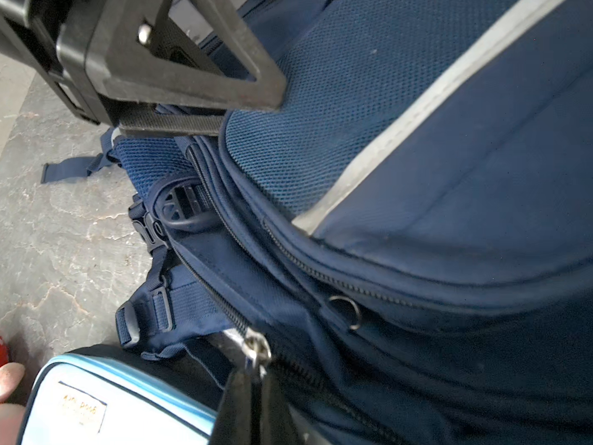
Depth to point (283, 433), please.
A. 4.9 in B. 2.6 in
B. 2.6 in
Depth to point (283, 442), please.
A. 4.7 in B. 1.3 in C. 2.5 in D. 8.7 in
C. 2.5 in
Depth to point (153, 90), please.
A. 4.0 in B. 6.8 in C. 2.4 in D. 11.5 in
A. 4.0 in
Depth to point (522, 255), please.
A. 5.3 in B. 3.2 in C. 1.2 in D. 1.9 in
B. 3.2 in
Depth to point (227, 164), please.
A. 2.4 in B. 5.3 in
B. 5.3 in
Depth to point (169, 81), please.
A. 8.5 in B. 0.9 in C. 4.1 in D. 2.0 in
C. 4.1 in
